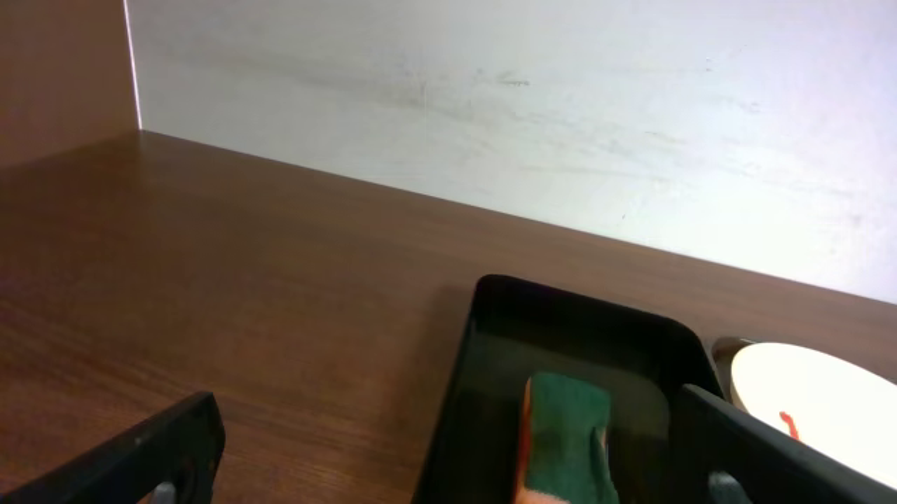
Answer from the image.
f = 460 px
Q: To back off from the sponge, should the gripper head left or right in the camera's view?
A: Left.
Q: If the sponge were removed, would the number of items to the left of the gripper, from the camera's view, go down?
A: No.
